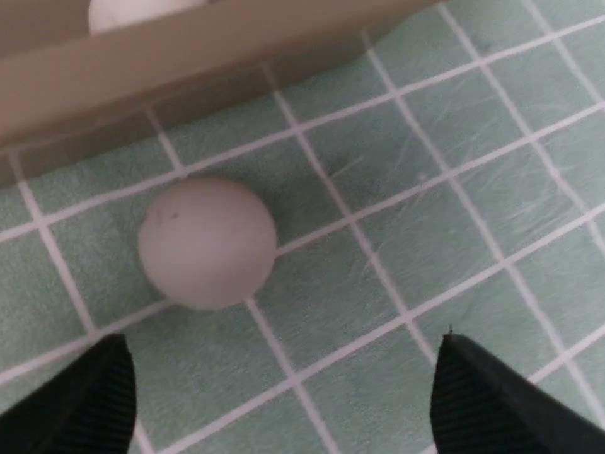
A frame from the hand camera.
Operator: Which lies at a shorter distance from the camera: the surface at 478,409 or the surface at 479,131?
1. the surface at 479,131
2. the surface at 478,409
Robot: 2
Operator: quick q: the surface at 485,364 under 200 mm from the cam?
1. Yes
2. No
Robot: 1
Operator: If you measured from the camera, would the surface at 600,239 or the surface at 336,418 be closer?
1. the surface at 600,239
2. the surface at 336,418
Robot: 2
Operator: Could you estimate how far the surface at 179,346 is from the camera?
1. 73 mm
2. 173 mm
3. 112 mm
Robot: 2
